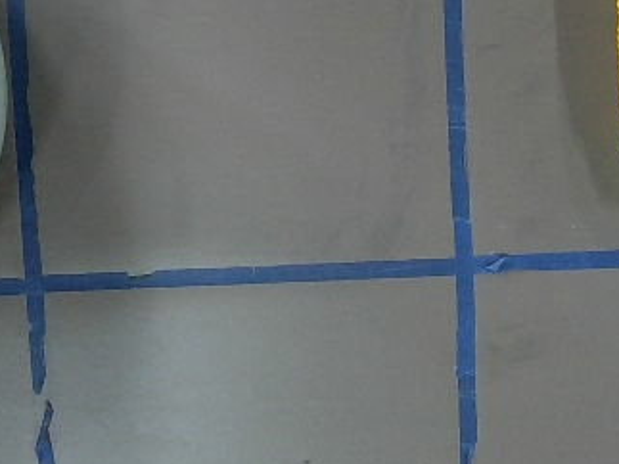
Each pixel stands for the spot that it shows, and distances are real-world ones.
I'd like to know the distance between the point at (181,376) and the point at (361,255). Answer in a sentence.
The real-world distance between the point at (181,376) and the point at (361,255) is approximately 12.4cm.

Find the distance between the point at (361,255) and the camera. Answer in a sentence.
The z-distance from the camera to the point at (361,255) is 49.7cm.

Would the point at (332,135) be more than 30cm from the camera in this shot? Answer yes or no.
Yes

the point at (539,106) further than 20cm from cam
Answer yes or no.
Yes

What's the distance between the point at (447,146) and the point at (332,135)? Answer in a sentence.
The straight-line distance between the point at (447,146) and the point at (332,135) is 6.4cm.

